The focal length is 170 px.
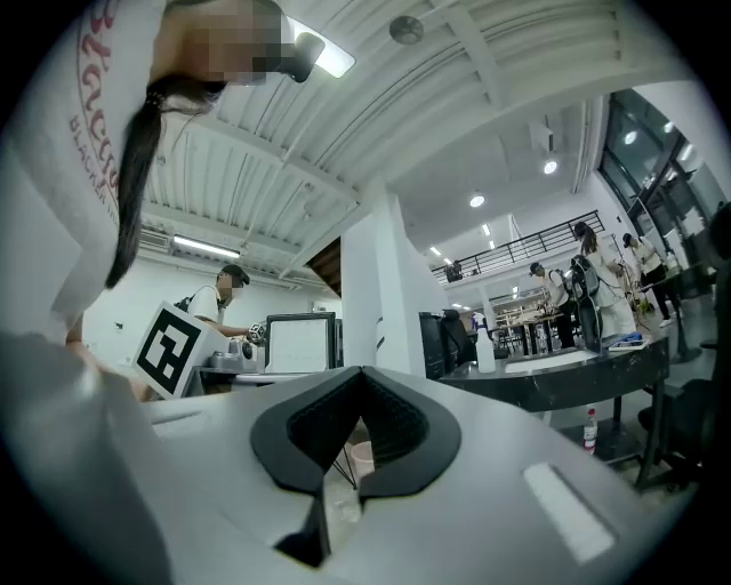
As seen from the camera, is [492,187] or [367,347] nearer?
[367,347]

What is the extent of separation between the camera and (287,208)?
6.899ft

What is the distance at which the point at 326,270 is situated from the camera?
3396 mm

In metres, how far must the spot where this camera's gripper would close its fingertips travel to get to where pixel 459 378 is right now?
0.724

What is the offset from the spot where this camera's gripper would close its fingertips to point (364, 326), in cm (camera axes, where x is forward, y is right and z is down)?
(190.5, -0.4, 38.9)

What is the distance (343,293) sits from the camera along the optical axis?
7.047 ft

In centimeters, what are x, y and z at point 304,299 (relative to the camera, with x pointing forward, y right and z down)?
(453.1, -167.2, 29.9)

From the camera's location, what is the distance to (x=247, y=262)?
3397 millimetres

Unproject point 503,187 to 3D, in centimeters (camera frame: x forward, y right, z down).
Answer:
(441.7, 464.5, -342.2)

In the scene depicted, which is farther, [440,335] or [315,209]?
[315,209]

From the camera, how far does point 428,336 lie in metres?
1.627

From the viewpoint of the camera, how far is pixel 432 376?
59.40 inches

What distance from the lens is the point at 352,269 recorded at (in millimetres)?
2164

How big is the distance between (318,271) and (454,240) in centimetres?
668.3

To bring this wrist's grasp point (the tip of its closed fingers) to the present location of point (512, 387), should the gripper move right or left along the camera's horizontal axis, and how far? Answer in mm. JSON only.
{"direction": "right", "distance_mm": 543}

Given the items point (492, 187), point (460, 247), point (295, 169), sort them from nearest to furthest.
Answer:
point (295, 169), point (492, 187), point (460, 247)

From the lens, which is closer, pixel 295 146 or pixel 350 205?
pixel 295 146

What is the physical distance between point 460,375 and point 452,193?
6.206m

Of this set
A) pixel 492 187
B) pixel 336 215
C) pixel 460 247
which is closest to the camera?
pixel 336 215

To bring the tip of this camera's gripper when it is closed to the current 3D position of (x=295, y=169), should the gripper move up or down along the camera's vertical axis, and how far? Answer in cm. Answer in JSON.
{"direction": "up", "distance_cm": 123.7}

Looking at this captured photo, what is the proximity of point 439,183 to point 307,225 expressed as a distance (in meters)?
4.538

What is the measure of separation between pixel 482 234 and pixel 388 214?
7649mm

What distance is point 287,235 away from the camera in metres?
2.686

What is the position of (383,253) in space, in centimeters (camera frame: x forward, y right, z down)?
(144.3, 14.8, -30.6)

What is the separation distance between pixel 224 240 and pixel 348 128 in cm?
279.8

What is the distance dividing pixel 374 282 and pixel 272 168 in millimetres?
1794

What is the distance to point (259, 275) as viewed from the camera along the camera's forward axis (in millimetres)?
3716
